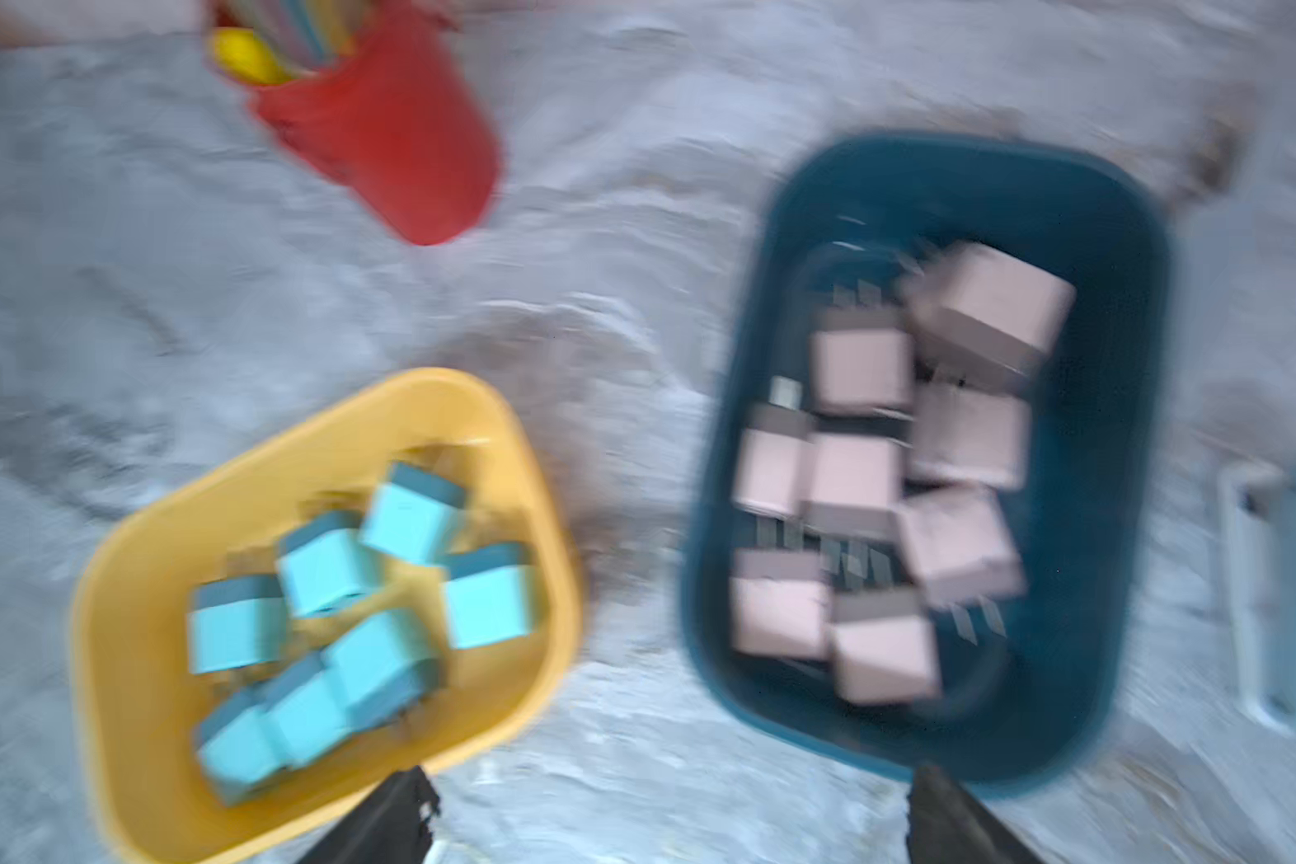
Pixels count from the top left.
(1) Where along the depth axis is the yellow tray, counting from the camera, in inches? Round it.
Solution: Depth: 10 in.
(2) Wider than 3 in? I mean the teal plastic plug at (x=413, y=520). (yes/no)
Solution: No.
